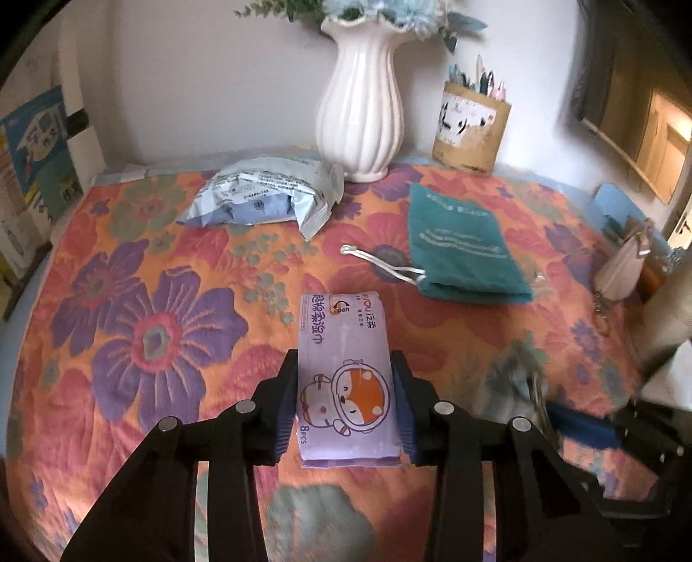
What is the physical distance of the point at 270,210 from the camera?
0.189 metres

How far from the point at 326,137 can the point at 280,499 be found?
0.895ft

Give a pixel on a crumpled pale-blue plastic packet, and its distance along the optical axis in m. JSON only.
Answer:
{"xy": [264, 195], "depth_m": 0.179}

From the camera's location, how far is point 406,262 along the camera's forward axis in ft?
0.614

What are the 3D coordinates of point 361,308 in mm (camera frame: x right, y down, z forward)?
(9, 9, 125)

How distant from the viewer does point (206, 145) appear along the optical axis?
29.8 cm

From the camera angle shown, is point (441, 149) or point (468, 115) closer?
point (468, 115)

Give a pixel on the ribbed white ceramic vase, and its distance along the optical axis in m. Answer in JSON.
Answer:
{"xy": [361, 108], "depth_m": 0.196}

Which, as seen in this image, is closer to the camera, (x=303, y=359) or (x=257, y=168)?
(x=303, y=359)

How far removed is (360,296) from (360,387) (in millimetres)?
46

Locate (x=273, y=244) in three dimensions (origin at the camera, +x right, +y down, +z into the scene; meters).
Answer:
(-0.051, -0.032, 0.189)

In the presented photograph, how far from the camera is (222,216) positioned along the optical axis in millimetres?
186

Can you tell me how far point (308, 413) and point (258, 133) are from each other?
0.351 metres

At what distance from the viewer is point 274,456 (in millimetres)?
65

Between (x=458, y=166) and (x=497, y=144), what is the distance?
0.225ft

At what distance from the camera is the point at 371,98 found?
0.625 feet

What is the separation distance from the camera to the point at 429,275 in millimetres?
157

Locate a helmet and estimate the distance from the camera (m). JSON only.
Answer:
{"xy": [344, 372], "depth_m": 0.103}

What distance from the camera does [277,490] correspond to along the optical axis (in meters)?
0.091
